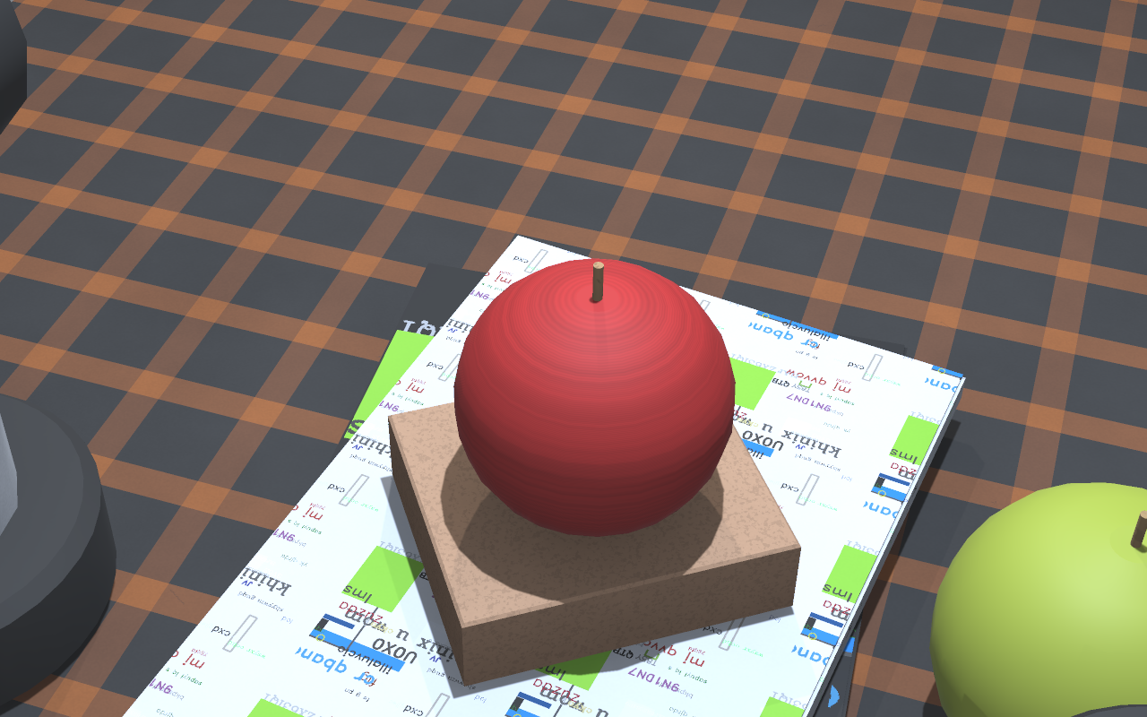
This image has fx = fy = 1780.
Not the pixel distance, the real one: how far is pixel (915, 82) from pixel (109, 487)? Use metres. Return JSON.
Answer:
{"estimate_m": 0.35}
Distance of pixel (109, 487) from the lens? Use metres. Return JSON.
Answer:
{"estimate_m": 0.53}
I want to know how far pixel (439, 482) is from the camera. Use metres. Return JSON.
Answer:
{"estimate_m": 0.47}
